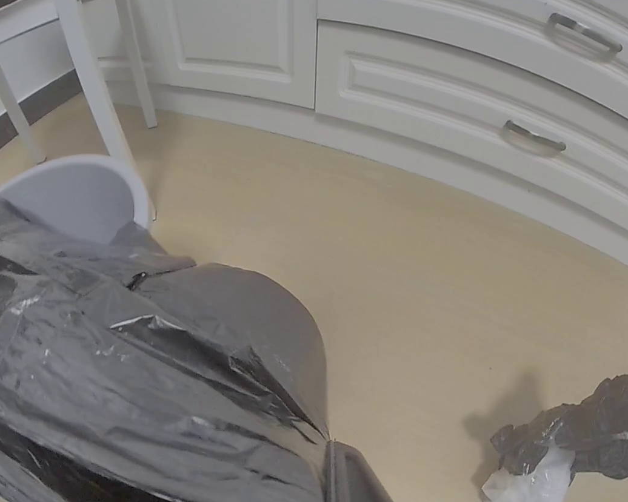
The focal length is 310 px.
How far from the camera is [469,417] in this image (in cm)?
32.3

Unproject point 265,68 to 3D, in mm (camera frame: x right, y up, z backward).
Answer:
(-98, 372, -594)

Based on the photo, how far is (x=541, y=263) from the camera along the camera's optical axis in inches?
19.21

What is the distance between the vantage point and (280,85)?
23.77 inches

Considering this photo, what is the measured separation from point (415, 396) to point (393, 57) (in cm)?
51.3

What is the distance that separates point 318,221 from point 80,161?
14.29 inches

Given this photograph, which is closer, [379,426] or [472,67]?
[379,426]

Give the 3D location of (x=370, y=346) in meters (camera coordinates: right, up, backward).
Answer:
(0.072, -0.121, -0.385)

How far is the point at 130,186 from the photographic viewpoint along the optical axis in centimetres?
20.8

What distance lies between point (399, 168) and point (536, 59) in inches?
12.90

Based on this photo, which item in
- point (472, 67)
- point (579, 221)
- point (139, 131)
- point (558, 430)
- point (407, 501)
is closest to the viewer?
point (558, 430)

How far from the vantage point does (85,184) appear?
243 mm

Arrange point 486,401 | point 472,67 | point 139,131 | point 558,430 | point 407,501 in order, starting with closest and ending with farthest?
point 558,430 → point 407,501 → point 486,401 → point 472,67 → point 139,131

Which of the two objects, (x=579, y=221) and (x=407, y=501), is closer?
(x=407, y=501)

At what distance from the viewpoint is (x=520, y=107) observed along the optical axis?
0.428 m

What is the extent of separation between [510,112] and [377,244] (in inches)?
12.27

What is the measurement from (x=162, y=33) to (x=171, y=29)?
0.034 metres

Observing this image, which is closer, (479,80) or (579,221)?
(479,80)

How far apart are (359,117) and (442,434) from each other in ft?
1.790

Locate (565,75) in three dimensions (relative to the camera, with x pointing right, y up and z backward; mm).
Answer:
(361, 266, -351)

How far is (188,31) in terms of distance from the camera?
0.587 metres

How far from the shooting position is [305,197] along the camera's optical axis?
56.6 centimetres

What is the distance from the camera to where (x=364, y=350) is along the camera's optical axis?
381mm
